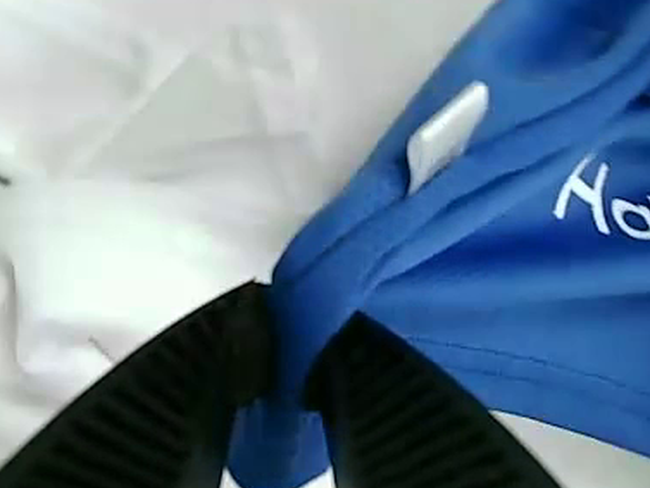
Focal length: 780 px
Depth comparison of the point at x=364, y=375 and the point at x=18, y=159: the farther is the point at x=18, y=159.
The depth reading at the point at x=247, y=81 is 29 centimetres.
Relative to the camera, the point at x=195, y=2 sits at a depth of 30 centimetres.
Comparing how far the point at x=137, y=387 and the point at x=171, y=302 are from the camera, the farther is the point at x=171, y=302.
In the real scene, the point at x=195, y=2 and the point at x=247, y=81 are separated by 4 centimetres, point to point.
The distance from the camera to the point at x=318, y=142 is 30 centimetres.
